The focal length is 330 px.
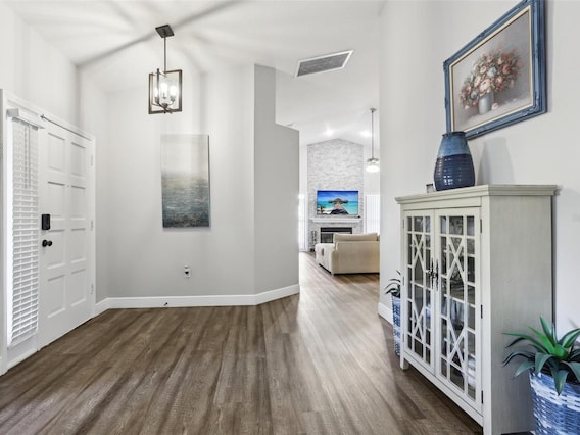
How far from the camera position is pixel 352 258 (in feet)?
20.5

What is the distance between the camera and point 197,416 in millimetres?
1791

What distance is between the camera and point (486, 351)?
5.07 ft

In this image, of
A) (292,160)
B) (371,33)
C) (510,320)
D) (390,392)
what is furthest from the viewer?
(292,160)

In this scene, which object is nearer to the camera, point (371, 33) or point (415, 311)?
point (415, 311)

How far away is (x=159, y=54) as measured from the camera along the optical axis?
3472mm

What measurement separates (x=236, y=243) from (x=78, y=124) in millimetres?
2123

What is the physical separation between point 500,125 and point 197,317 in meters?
3.22

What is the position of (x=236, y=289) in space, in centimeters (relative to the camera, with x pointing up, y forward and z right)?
(-90, 412, -67)

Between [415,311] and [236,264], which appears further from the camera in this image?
[236,264]

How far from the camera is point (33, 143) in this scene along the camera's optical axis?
2660 millimetres

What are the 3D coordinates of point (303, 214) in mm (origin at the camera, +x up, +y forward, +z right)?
(80, 10655, 429)

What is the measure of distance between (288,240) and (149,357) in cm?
243

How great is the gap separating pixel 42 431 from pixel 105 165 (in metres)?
2.98

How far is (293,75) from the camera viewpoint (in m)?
4.65

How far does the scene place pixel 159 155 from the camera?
4035 mm

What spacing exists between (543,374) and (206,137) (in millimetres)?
3756

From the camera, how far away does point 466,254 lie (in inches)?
66.6

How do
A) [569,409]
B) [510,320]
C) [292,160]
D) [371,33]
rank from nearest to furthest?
[569,409]
[510,320]
[371,33]
[292,160]

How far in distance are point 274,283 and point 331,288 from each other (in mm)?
1124

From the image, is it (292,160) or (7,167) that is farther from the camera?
(292,160)

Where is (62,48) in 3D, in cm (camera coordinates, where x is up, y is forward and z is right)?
(156, 301, -210)

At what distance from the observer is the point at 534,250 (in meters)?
1.61
